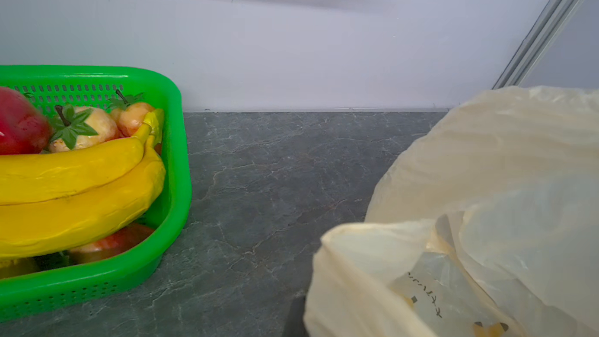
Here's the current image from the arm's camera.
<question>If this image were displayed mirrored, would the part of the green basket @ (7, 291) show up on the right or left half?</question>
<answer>Right</answer>
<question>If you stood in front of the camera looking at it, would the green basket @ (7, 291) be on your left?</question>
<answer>No</answer>
